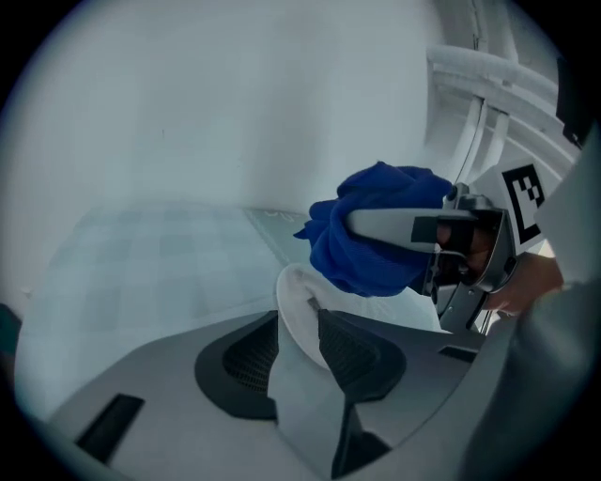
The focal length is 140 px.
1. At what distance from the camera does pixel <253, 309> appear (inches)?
Maybe 6.5 in.
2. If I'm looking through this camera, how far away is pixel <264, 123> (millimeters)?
Estimated at 288 mm.
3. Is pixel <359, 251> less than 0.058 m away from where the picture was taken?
nope
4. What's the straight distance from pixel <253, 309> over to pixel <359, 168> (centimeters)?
Around 65.4 cm, point to point.
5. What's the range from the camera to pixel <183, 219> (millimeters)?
Close to 243 mm.
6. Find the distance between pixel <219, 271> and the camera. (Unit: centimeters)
The depth is 19.0 cm.
